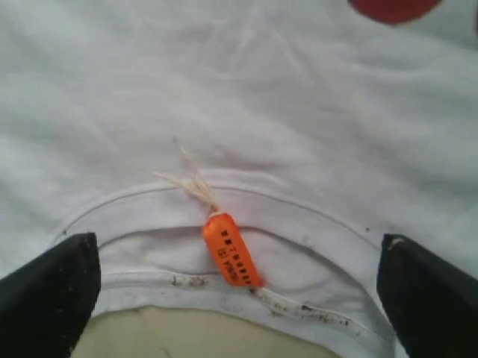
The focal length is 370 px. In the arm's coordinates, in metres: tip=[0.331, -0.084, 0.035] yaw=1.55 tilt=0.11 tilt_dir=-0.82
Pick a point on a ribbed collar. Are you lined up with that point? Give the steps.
Ribbed collar: pixel (149, 210)
Where the gripper would land: (249, 190)
Error right in the image ~ -0.046 m
Error up in the image ~ -0.013 m
Image right, in the arm's axes = (cos(yaw), sin(yaw)) = (cos(1.55), sin(1.55)) = (0.021, 1.000)
Image up, in the arm's axes = (-sin(yaw), cos(yaw)) = (-1.000, 0.021)
Move = error right * image right + error up * image up = -0.046 * (0.021, 1.000) + (-0.013) * (-1.000, 0.021) = (0.012, -0.046) m
New position = tip + move = (0.331, -0.084) + (0.012, -0.046) = (0.343, -0.130) m
Length of the move = sqrt(0.012**2 + (-0.046)**2) = 0.048 m
Lined up (within 0.02 m)? 0.048 >= 0.02, so no
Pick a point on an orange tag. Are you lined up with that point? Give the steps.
Orange tag: pixel (233, 250)
Where the gripper would land: (249, 190)
Error right in the image ~ -0.006 m
Error up in the image ~ -0.022 m
Image right, in the arm's axes = (cos(yaw), sin(yaw)) = (cos(1.55), sin(1.55)) = (0.021, 1.000)
Image up, in the arm's axes = (-sin(yaw), cos(yaw)) = (-1.000, 0.021)
Move = error right * image right + error up * image up = -0.006 * (0.021, 1.000) + (-0.022) * (-1.000, 0.021) = (0.022, -0.006) m
New position = tip + move = (0.331, -0.084) + (0.022, -0.006) = (0.353, -0.090) m
Length of the move = sqrt(0.022**2 + (-0.006)**2) = 0.023 m
Lined up (within 0.02 m)? 0.023 >= 0.02, so no
